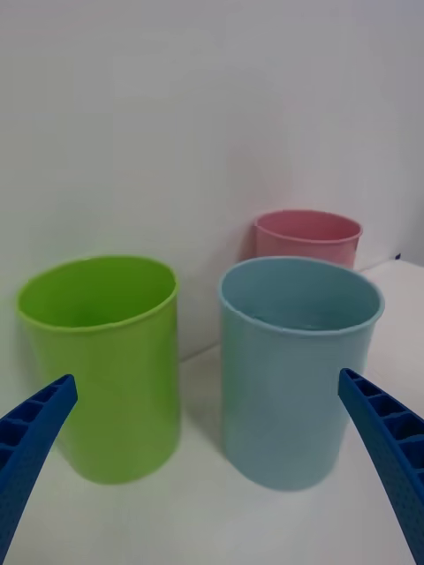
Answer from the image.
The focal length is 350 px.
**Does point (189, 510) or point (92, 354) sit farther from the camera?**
point (189, 510)

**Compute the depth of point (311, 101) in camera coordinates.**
22.3 inches

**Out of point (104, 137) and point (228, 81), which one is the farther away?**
point (228, 81)

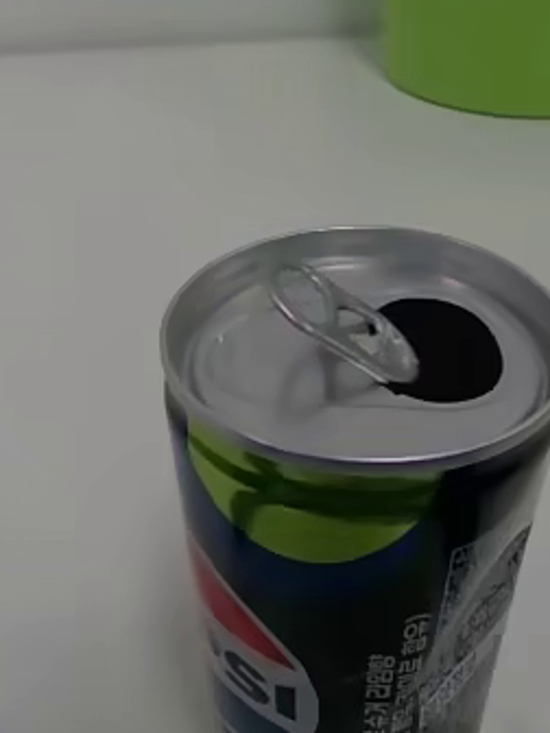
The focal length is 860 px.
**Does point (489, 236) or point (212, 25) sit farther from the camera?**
point (212, 25)

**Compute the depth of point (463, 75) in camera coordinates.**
17.6 inches

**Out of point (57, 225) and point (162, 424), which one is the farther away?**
point (57, 225)

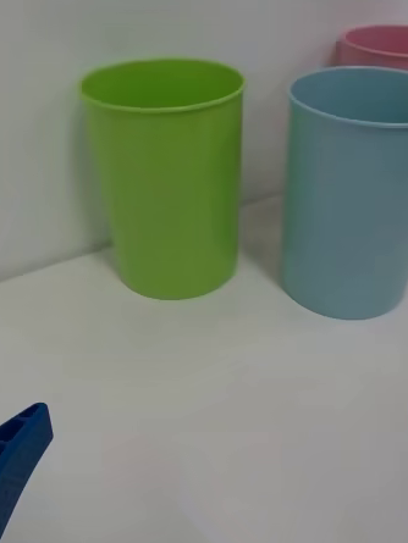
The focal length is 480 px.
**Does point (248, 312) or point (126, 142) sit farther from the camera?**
point (248, 312)

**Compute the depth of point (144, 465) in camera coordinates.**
15.5 inches

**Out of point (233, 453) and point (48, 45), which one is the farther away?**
point (48, 45)

